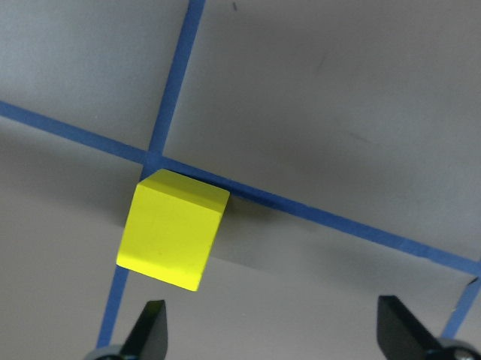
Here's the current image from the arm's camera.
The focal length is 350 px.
1. find the forward offset of the block seen at (176, 213) from the fingertips along the gripper's axis
Give it in inches.
1.3 in
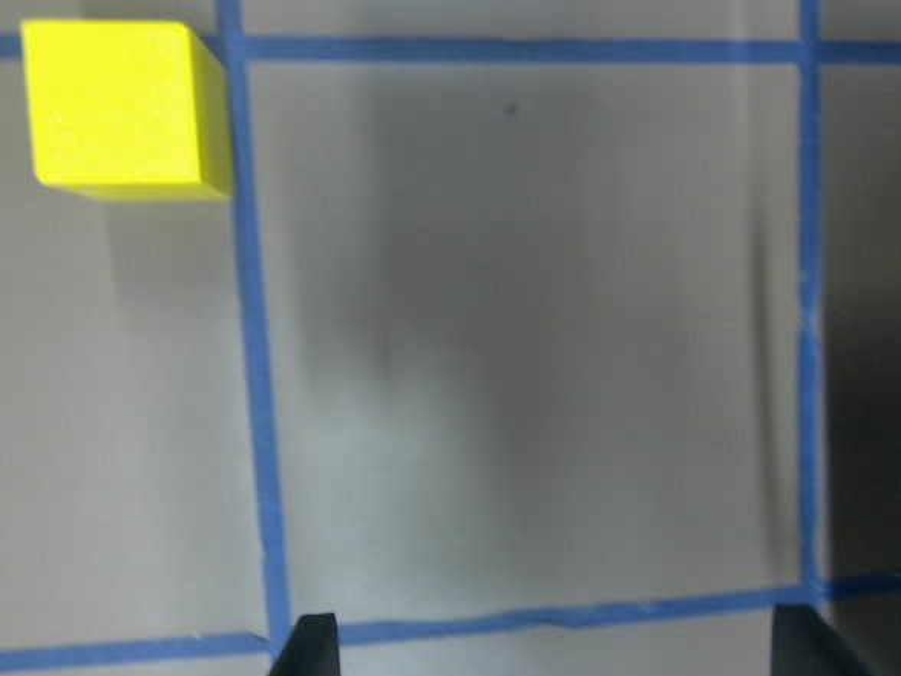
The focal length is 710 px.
2. find the forward offset of the block seen at (127, 100) from the fingertips along the gripper's axis
Give it in inches.
3.3 in
